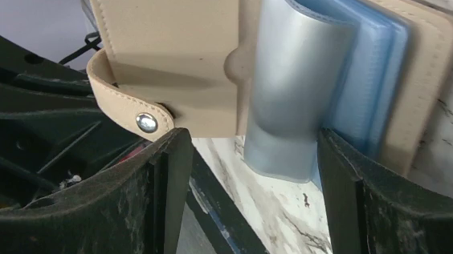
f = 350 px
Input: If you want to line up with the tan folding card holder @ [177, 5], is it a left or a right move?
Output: left
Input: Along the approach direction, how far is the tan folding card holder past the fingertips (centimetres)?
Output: 3.2
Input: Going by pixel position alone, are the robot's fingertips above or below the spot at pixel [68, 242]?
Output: above
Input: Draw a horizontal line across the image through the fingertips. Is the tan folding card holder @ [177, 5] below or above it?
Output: above
